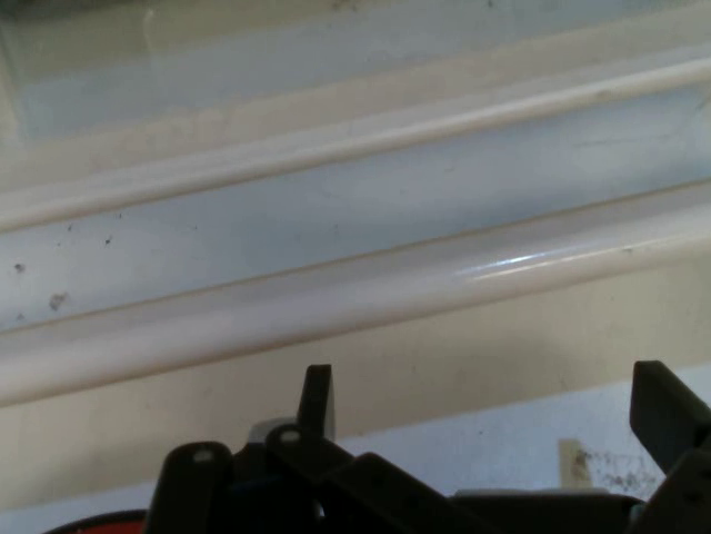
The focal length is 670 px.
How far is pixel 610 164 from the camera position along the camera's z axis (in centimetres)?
30.2

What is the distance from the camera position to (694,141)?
30.3 cm

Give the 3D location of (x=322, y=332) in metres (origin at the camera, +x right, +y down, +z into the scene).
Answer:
(-0.009, 0.018, 0.186)

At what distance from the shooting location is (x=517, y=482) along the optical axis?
24.0cm

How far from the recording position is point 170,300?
0.623 feet

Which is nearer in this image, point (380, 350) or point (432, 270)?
point (432, 270)

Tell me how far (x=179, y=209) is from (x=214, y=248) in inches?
1.15

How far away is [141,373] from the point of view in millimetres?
187

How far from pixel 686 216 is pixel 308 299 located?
10.3cm

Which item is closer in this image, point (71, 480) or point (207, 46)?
point (71, 480)

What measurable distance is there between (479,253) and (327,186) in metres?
0.142

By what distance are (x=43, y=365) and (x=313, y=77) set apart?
0.210 metres

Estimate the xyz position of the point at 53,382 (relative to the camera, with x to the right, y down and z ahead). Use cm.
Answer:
(-8.1, 3.1, 18.2)

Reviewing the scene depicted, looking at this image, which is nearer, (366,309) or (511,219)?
(366,309)

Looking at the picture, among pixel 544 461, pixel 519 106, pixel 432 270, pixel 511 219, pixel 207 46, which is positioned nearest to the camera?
pixel 519 106

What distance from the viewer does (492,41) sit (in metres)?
0.337

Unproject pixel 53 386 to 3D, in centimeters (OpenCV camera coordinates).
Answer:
(-8.2, 3.3, 18.3)

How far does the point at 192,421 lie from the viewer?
0.264 metres

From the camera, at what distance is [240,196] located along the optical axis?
31.5cm

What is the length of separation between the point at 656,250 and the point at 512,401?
0.094 m

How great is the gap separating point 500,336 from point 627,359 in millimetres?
47

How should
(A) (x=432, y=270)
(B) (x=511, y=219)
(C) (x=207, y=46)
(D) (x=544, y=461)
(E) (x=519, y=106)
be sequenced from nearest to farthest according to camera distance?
1. (E) (x=519, y=106)
2. (A) (x=432, y=270)
3. (D) (x=544, y=461)
4. (B) (x=511, y=219)
5. (C) (x=207, y=46)

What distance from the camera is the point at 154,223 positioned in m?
0.312
